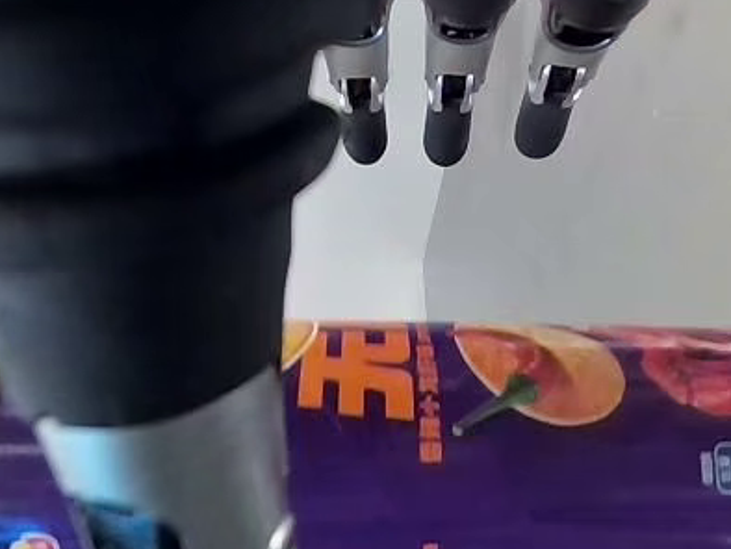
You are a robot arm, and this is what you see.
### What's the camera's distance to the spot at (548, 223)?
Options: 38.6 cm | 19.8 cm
38.6 cm

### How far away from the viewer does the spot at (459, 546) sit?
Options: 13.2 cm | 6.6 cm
13.2 cm

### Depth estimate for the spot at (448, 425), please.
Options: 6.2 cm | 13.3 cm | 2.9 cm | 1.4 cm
13.3 cm

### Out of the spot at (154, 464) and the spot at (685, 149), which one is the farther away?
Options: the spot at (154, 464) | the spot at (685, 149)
the spot at (685, 149)

